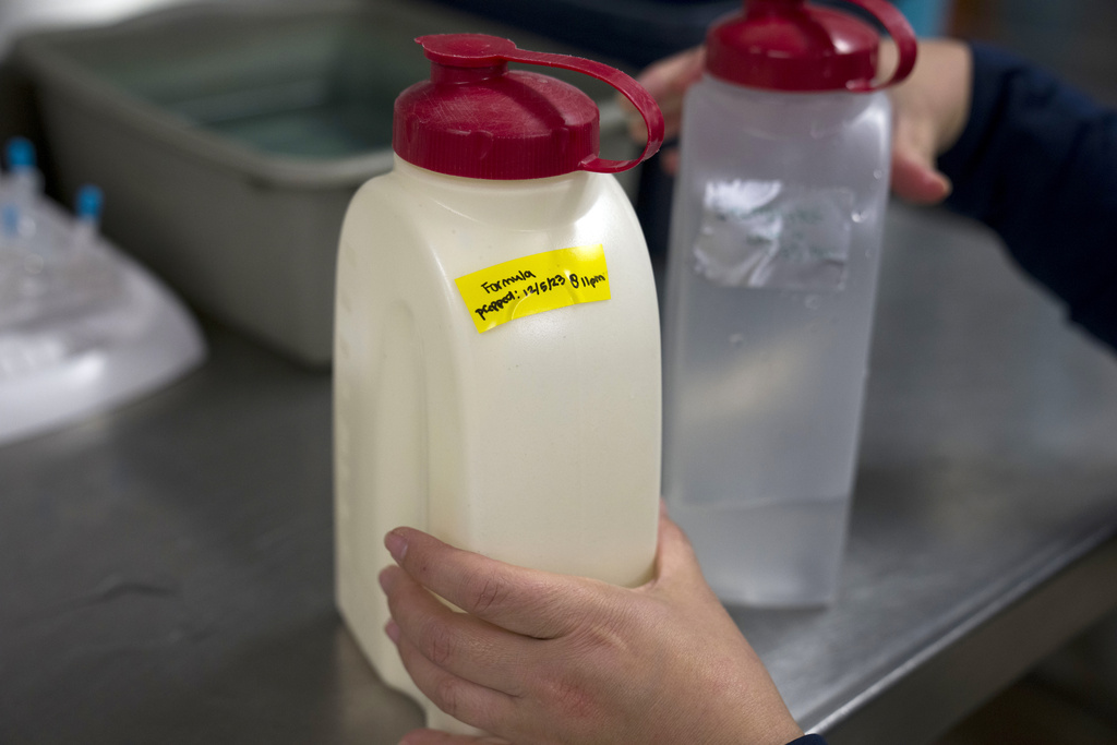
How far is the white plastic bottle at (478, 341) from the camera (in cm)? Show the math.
Endpoints: (483, 34), (474, 731)
True size ≈ 35.5 cm
Apparent size = √((483 - 474)² + (731 - 34)²) = 697 px
Focal length ≈ 1000 px
Depth = focal length · true size / apparent size = 1000 · 35.5 / 697 = 50.9 cm
